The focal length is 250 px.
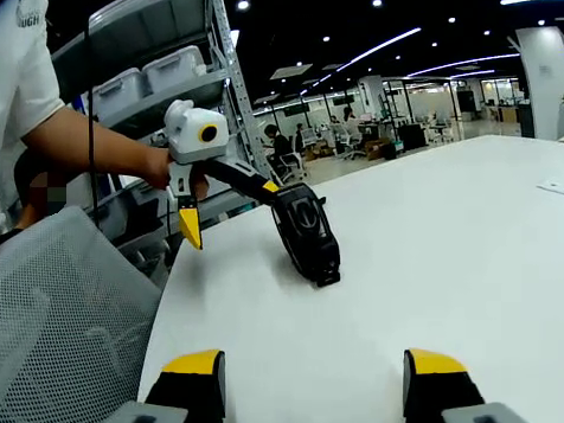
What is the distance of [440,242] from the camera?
219mm

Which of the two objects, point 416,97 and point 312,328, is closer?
point 312,328

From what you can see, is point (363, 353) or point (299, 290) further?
point (299, 290)

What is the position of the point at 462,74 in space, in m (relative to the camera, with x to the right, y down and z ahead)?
(4.303, -3.646, 4.362)

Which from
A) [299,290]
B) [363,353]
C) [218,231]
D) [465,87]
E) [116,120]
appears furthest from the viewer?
[465,87]

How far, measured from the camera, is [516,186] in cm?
26.6

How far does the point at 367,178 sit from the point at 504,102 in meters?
6.454

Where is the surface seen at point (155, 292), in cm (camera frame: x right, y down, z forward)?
(-19.1, 11.3, 32.6)

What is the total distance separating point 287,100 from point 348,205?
6039 millimetres

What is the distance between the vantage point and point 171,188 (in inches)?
11.34

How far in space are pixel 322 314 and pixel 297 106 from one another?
6.110 metres

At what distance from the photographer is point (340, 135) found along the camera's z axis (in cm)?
552.1

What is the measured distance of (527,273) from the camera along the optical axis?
0.125 meters

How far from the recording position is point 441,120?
479.6cm

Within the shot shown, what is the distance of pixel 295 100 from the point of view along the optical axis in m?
5.772

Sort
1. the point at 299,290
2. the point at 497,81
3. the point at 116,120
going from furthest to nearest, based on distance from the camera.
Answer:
the point at 497,81 → the point at 116,120 → the point at 299,290

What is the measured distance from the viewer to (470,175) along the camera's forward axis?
0.370 meters

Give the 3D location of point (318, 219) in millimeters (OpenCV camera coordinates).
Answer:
(34, 8, 232)

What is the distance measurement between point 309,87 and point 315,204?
626.4cm

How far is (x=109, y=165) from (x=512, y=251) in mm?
532

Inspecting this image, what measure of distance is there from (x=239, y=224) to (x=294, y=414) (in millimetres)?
421

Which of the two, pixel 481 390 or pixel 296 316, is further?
pixel 296 316

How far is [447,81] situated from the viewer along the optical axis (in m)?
4.590
